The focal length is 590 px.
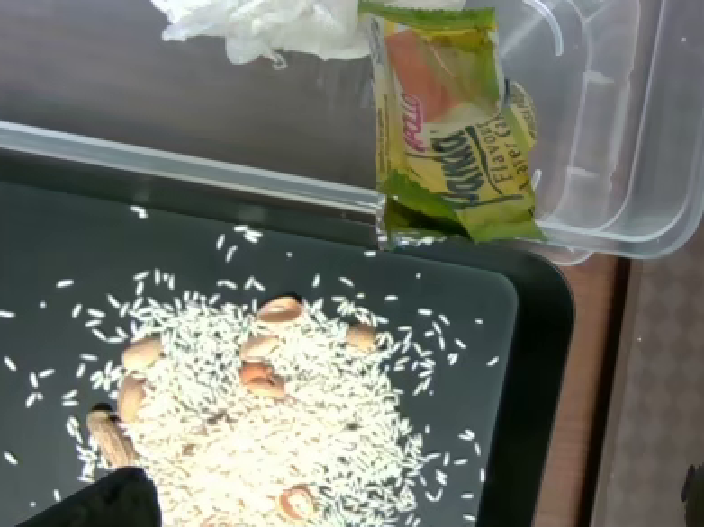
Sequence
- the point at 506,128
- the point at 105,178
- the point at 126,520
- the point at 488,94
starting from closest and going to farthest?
the point at 126,520
the point at 506,128
the point at 488,94
the point at 105,178

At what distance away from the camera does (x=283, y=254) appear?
26.4cm

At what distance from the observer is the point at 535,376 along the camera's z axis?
25.7 centimetres

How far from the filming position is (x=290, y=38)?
0.23 metres

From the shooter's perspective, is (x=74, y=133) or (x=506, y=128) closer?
(x=506, y=128)

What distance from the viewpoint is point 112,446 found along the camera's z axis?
0.26 meters

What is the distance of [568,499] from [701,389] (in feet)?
0.29

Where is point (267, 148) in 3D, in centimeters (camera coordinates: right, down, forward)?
(-3.6, -5.0, 26.2)

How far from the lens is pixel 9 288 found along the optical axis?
25.7 cm

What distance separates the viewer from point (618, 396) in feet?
0.91

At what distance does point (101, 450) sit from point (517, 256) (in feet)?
0.65

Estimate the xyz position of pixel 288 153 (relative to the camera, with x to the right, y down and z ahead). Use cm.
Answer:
(-2.7, -4.8, 26.3)

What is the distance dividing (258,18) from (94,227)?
11.0cm

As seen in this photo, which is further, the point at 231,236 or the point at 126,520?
the point at 231,236

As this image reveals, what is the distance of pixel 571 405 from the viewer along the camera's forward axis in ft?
0.91

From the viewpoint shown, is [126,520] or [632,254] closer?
[126,520]

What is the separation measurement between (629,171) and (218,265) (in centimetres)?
19.5

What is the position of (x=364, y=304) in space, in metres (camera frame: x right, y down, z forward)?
(0.006, 0.019, 0.267)

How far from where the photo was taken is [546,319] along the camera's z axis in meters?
0.26

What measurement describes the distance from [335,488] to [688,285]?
0.20 metres

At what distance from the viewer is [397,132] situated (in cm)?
17.0

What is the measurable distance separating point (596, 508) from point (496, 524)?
57 millimetres

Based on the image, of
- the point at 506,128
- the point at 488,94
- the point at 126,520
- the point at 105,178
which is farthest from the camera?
the point at 105,178
